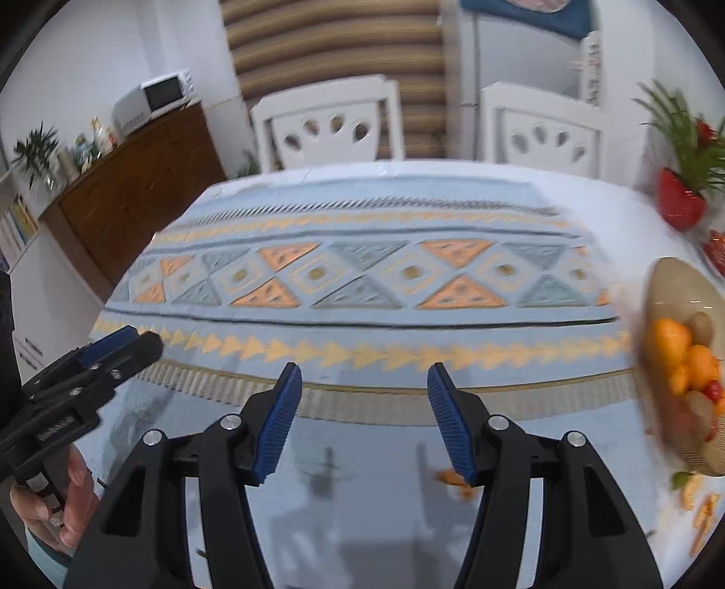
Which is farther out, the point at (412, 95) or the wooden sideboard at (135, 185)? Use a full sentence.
Ranking the point at (412, 95) and the wooden sideboard at (135, 185) by depth, the farther comes out as the point at (412, 95).

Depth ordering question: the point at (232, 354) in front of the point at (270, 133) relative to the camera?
Yes.

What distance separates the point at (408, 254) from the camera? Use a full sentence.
The point at (408, 254) appears at a camera distance of 11.7 inches.

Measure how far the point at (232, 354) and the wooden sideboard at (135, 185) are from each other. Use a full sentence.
The point at (232, 354) and the wooden sideboard at (135, 185) are 52.0 inches apart.

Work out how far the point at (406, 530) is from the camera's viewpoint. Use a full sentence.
The distance between the lens and the point at (406, 530) is 5.4 inches.

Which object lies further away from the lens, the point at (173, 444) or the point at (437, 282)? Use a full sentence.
Of the pair the point at (173, 444) and the point at (437, 282), the one farther out is the point at (437, 282).

